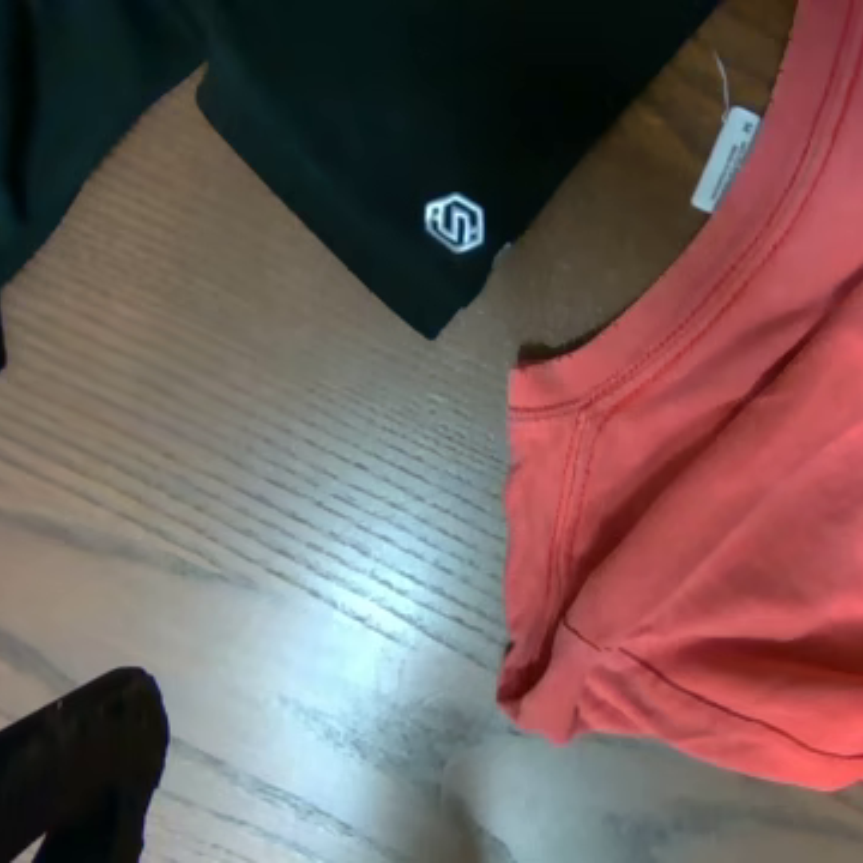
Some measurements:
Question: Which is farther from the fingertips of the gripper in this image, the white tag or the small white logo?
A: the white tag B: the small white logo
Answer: A

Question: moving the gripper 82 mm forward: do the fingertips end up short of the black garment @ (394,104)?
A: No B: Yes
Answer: B

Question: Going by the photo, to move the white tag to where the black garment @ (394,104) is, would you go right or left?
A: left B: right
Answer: A

